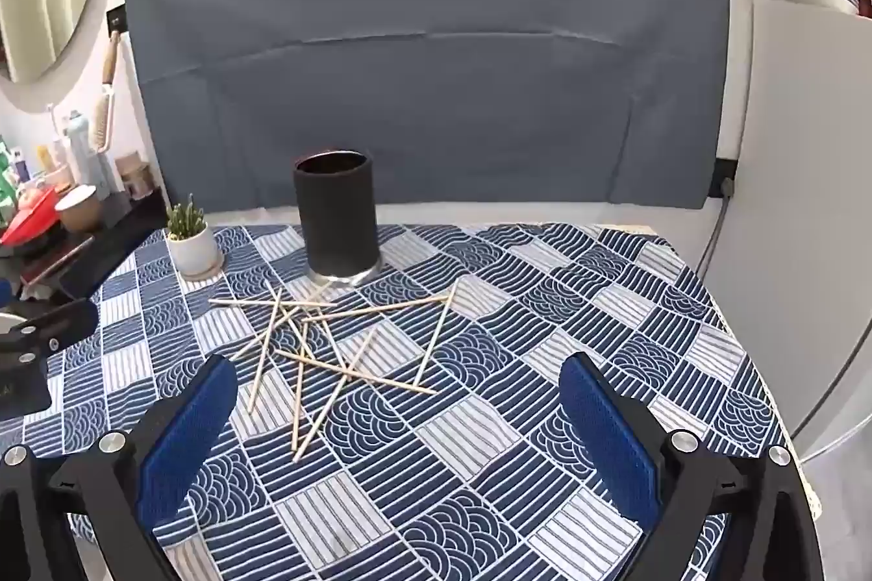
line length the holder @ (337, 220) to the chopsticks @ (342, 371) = 19.5 cm
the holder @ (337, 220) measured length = 19.1 cm
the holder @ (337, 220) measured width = 10.0 cm
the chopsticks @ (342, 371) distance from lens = 40.2 cm
